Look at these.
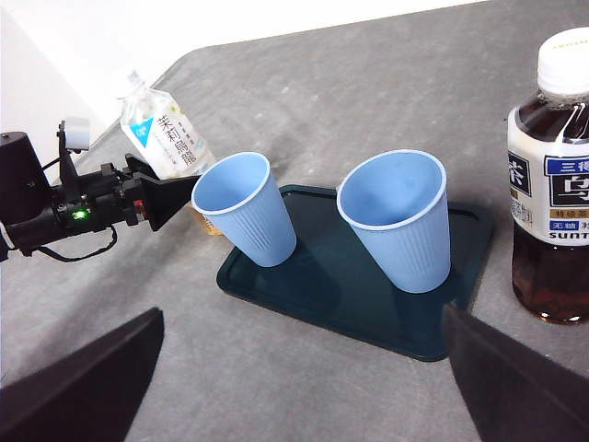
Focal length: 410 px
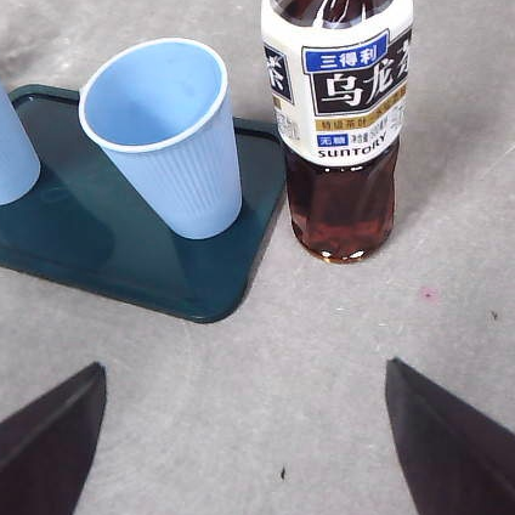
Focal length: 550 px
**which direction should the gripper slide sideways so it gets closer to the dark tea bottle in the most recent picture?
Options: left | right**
right

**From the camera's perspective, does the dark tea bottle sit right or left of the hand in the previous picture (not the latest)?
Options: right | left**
right

